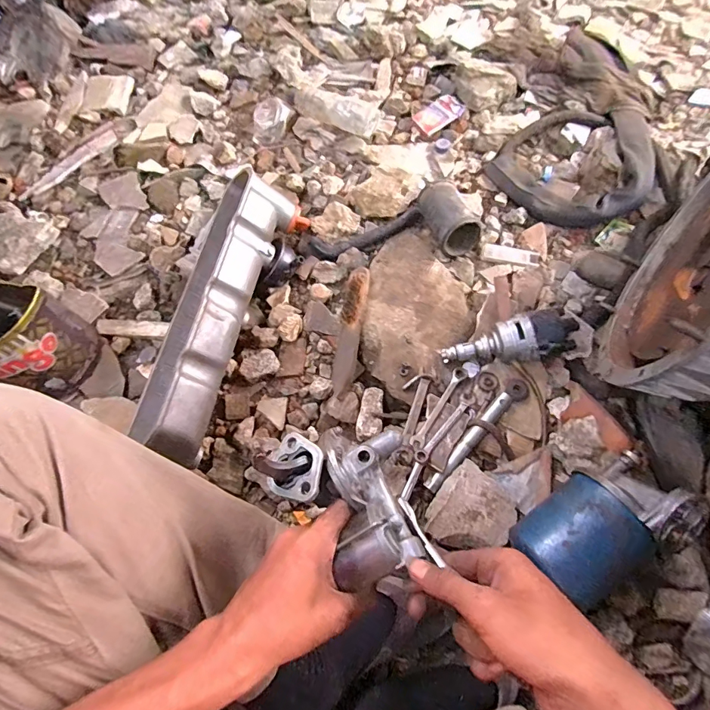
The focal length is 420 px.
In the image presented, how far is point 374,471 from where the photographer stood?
1.214 feet

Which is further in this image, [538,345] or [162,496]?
[538,345]

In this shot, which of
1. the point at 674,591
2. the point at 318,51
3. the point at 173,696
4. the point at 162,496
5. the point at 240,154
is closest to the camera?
the point at 173,696

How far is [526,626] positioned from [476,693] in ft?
0.98

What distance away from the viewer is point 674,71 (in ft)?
2.97

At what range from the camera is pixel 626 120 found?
0.82 m

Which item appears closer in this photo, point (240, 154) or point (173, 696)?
point (173, 696)

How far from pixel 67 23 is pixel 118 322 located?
902 millimetres

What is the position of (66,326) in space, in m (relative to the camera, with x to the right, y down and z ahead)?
(-0.427, -0.042, 0.623)

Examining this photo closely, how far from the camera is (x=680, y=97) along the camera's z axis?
0.88 metres

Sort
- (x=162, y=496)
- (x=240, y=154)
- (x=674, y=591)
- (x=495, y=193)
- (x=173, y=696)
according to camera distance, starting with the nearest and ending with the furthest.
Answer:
(x=173, y=696) < (x=162, y=496) < (x=674, y=591) < (x=495, y=193) < (x=240, y=154)

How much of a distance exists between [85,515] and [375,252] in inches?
23.83

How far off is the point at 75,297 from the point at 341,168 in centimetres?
56.9

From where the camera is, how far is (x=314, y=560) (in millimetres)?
312

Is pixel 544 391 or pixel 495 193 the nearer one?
pixel 544 391

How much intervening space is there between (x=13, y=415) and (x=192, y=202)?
0.66 m

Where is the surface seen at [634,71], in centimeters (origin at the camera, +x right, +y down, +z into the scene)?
(61.0, -61.9, 91.8)

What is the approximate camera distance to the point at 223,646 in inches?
11.22

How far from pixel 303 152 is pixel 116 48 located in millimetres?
621

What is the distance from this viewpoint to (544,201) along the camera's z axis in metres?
0.78

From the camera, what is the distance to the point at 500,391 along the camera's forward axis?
2.097 feet

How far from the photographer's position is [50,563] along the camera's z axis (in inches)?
11.11

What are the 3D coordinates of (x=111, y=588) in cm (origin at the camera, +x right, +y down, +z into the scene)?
(-17.7, 17.0, 30.7)
